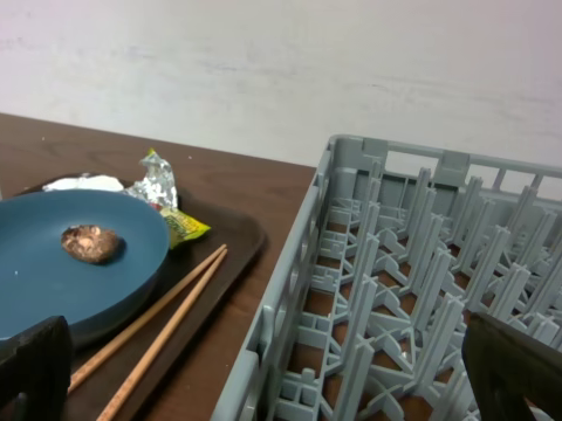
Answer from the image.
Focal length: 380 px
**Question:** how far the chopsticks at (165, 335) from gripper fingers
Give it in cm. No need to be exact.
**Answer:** The gap is 23 cm.

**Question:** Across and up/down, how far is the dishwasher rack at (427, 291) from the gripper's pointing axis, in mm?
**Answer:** You'd move 120 mm to the right and 108 mm down.

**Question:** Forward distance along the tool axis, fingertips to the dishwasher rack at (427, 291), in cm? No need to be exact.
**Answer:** That'd be 17 cm.

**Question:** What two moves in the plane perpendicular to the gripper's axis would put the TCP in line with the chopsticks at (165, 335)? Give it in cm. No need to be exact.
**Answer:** The alignment correction needed for the chopsticks at (165, 335) in gripper coordinates is 8 cm to the left and 14 cm down.

